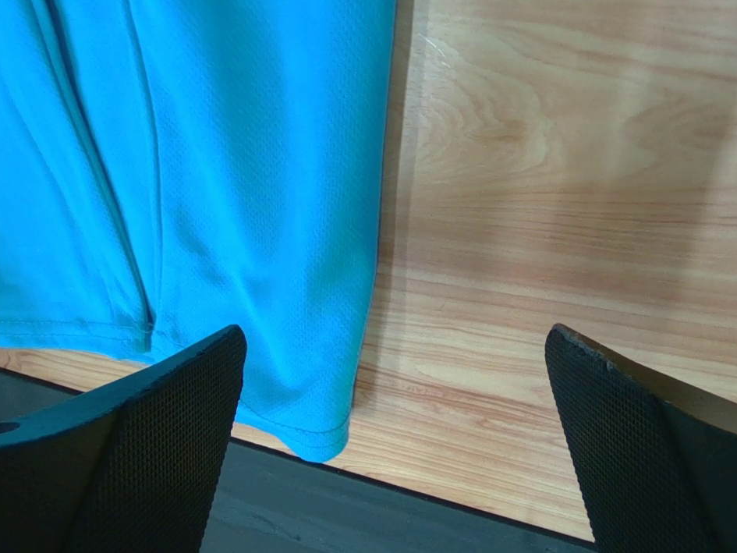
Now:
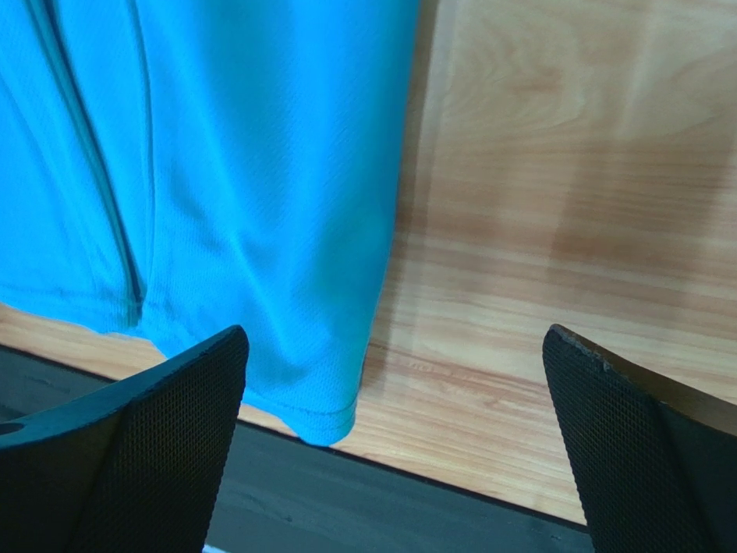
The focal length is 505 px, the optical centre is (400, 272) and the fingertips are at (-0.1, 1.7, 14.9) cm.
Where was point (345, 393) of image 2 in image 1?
[337, 413]
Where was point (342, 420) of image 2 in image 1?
[335, 438]
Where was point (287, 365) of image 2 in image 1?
[283, 388]
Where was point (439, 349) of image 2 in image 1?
[430, 372]
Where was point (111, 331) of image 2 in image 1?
[127, 358]
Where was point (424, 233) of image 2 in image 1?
[408, 267]
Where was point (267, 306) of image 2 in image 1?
[265, 333]
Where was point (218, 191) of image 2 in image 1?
[219, 230]
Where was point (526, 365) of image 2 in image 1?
[513, 385]
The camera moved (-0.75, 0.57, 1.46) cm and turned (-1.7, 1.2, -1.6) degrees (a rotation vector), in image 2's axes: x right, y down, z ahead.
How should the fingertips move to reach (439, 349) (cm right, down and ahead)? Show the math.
In image 1: (430, 372)
Lens distortion: small
Corrected for the turn = (430, 372) rotated by (1.7, -1.2, 1.6) degrees = (417, 357)
Disparity in x = 417 − 439 = -22 px
Pixels from centre = 417 − 400 = 17 px
Depth = (focal length × move right − pixels from centre × move ahead) ÷ disparity = (505 × (-0.75) − 17 × 1.46) ÷ (-22) = (-378.75 − 24.82) ÷ (-22) = -403.57 ÷ (-22) = 18.3 cm
Right of the camera = (x − centre x) × depth ÷ focal length = (439 − 400) × 18.3 ÷ 505 = 1.4 cm
Down from the camera = (y − centre y) × depth ÷ focal length = (349 − 272) × 18.3 ÷ 505 = 2.8 cm
Offset = (right, down, depth) − fingertips = (1.4, 2.8, 18.3) − (-0.1, 1.7, 14.9) = (1.5, 1.1, 3.4) cm
Would the fingertips close on that exact spot? no
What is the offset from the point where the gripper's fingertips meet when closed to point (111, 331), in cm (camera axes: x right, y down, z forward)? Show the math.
In image 1: (127, 358)
Lens distortion: small
Corrected for the turn = (127, 358) rotated by (1.7, -1.2, 1.6) degrees = (112, 336)
Disparity in y = 336 − 331 = 5 px, too small to triangulate
Depth by eye ≈ 23.1 cm
Right of the camera ≈ -13.4 cm
Down from the camera ≈ 2.8 cm
Offset = (right, down, depth) − fingertips = (-13.4, 2.8, 23.1) − (-0.1, 1.7, 14.9) = (-13.3, 1.1, 8.2) cm
Would the fingertips close on that exact spot? no
